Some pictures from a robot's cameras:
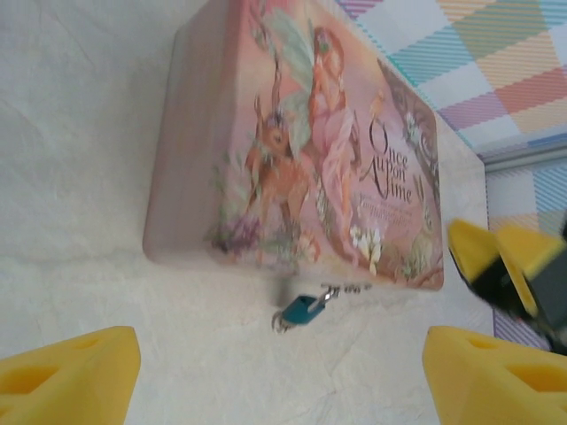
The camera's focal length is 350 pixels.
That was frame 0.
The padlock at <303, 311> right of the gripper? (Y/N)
Y
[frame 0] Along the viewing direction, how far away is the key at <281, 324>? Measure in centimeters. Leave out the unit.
28
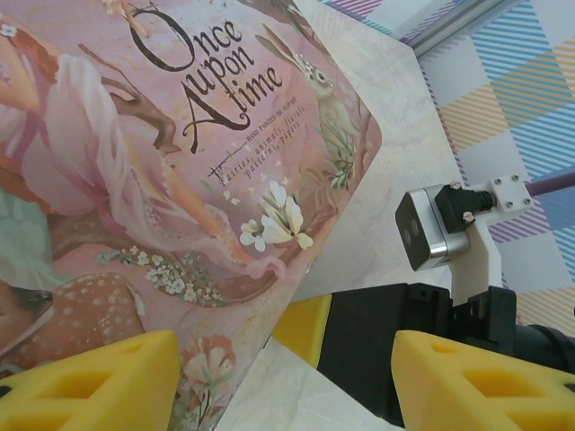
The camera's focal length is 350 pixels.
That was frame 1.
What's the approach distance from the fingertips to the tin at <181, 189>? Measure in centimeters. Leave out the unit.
5
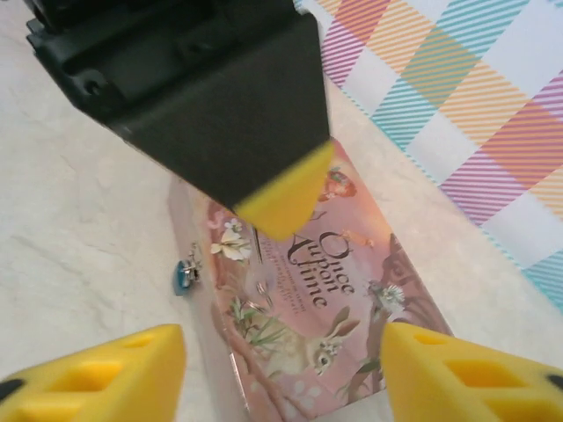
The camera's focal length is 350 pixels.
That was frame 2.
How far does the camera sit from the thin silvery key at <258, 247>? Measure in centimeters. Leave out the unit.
26
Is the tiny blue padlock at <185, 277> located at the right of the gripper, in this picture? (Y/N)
N
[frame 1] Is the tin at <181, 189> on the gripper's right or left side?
left
